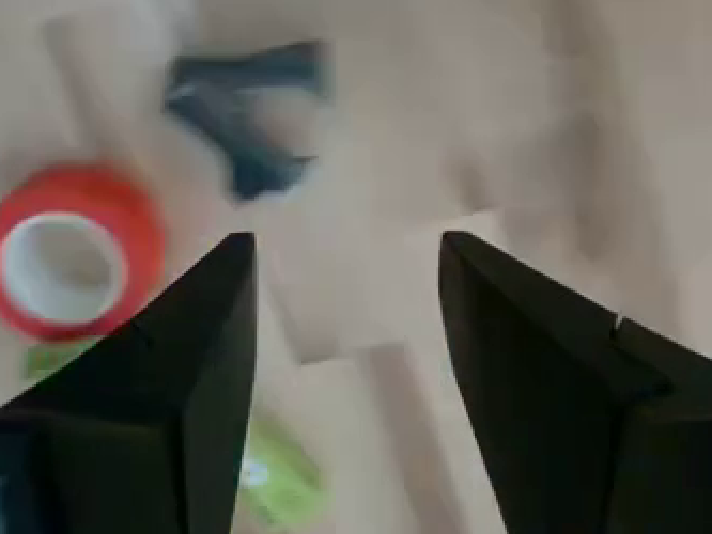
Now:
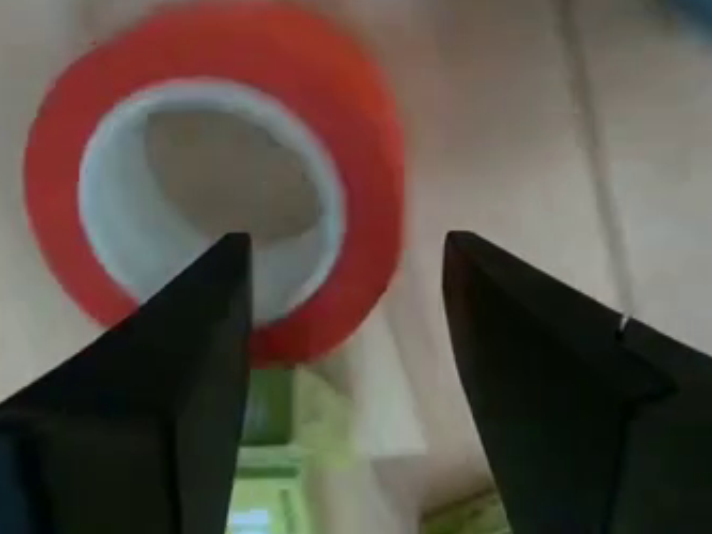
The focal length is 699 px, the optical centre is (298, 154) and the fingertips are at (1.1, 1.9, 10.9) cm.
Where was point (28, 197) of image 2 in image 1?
out of view
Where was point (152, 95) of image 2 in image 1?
[37, 218]
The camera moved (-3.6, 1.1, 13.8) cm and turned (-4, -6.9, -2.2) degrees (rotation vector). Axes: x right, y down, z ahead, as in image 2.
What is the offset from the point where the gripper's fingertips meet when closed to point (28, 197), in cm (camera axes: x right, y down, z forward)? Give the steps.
Match in image 1: out of view, so can't triangulate
Depth by eye ≈ 12.0 cm
Right of the camera = (x - centre x) · depth / focal length = (28 - 298) · 12.0 / 699 = -4.6 cm
Down from the camera = (y - centre y) · depth / focal length = (197 - 154) · 12.0 / 699 = 0.7 cm
From the fingertips = (right, down, depth) - fingertips = (-4.6, 0.7, 12.0) - (1.1, 1.9, 10.9) = (-5.7, -1.2, 1.1) cm
Between the fingers? no
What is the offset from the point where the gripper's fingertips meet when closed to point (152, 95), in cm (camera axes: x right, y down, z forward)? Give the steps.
Match in image 1: (37, 218)
Lens distortion: small
Without the rotation = (37, 218) rotated by (4, 6.9, 2.2) degrees = (129, 159)
Parallax in y = 159 - 95 = 64 px
Pixels from centre = 159 - 154 = 5 px
Depth = (focal length · move down - pixels from centre · move ahead) / parallax = (699 · 1.1 - 5 · 13.8) / 64 = (768.9 - 69) / 64 = 699.9 / 64 = 10.9 cm
Right of the camera = (x - centre x) · depth / focal length = (152 - 298) · 10.9 / 699 = -2.3 cm
Down from the camera = (y - centre y) · depth / focal length = (95 - 154) · 10.9 / 699 = -0.9 cm
From the fingertips = (right, down, depth) - fingertips = (-2.3, -0.9, 10.9) - (1.1, 1.9, 10.9) = (-3.4, -2.8, 0.0) cm
Between the fingers? no
